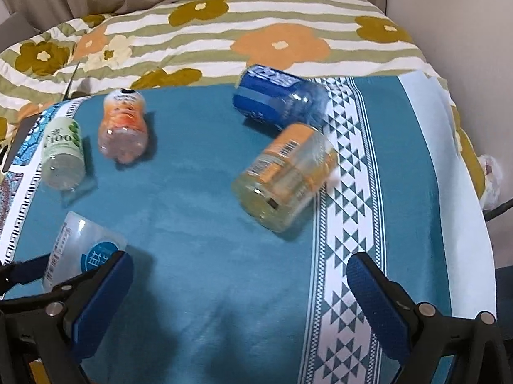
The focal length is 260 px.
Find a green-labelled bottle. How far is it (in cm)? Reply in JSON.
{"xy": [63, 153], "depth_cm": 25.1}
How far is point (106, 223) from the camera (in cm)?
25.7
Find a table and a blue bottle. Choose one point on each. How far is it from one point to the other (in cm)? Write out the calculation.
Table: at (196, 240), depth: about 23.3 cm
Blue bottle: at (275, 99), depth: about 23.5 cm
Offset in the image plane: about 15.4 cm
Depth offset = 23.5 - 23.3 = 0.2 cm
Distance = sqrt(offset in the image plane^2 + depth offset^2) = sqrt(15.4^2 + 0.2^2) = 15.4 cm
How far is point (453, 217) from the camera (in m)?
0.158
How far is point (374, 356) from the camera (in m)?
0.153
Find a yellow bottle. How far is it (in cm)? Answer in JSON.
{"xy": [285, 178], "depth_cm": 18.8}
